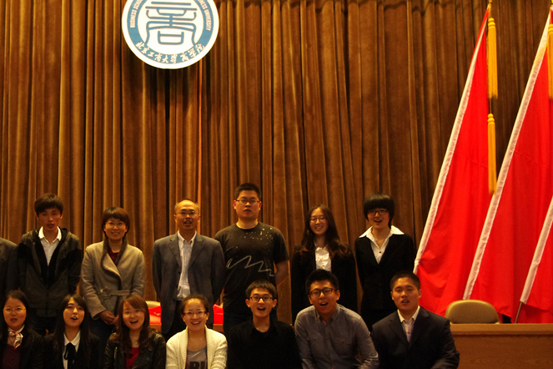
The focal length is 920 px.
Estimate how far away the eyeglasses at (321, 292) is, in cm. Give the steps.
Edge pixels: (308, 295), (334, 289)
Real size ≈ 15.9 cm
Size in pixels = √((334 − 308)² + (295 − 289)²) = 27 px
Depth = focal length × real size ÷ size in pixels = 920 × 15.9 ÷ 27 = 541.8 cm
